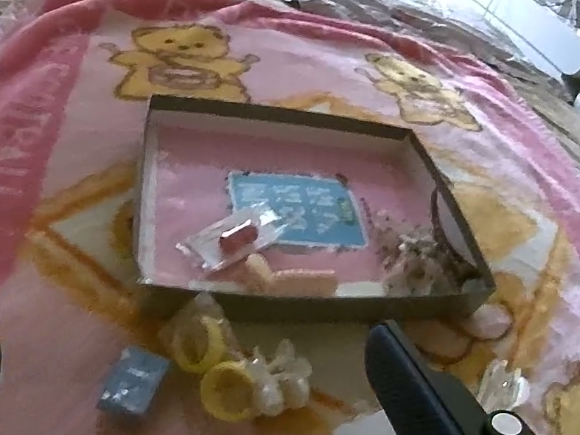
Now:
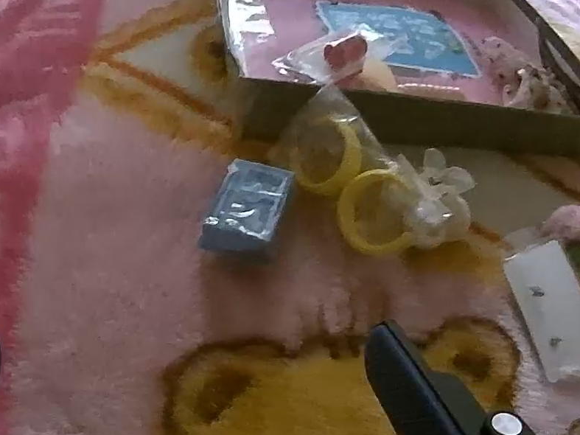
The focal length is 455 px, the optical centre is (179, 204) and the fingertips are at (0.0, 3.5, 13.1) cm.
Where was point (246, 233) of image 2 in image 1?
[127, 407]
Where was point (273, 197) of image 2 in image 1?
[151, 379]
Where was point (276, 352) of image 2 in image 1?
out of view
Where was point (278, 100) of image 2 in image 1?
[167, 297]
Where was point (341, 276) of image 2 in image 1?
[200, 432]
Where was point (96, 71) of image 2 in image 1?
[35, 239]
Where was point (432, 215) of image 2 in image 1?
[270, 397]
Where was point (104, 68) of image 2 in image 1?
[41, 237]
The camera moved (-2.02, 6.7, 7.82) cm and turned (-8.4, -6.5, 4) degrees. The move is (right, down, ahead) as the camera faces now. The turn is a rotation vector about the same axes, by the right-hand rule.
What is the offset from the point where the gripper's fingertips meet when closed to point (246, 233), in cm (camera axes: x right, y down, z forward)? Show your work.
Same point in image 1: (127, 407)
Lens distortion: too large to triangulate
Estimated depth ≈ 17.2 cm
Right of the camera = (x - centre x) × depth / focal length = (246 - 179) × 17.2 / 455 = 2.5 cm
Down from the camera = (y - centre y) × depth / focal length = (233 - 204) × 17.2 / 455 = 1.1 cm
From the fingertips = (right, down, depth) - fingertips = (2.5, 1.1, 17.2) - (0.0, 3.5, 13.1) = (2.5, -2.4, 4.1) cm
Would the fingertips close on that exact spot? no
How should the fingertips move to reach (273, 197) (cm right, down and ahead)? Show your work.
Same point in image 1: (151, 379)
Lens distortion: too large to triangulate
Estimated depth ≈ 18.4 cm
Right of the camera = (x - centre x) × depth / focal length = (273 - 179) × 18.4 / 455 = 3.8 cm
Down from the camera = (y - centre y) × depth / focal length = (197 - 204) × 18.4 / 455 = -0.3 cm
From the fingertips = (right, down, depth) - fingertips = (3.8, -0.3, 18.4) - (0.0, 3.5, 13.1) = (3.8, -3.8, 5.3) cm
Would the fingertips close on that exact spot? no
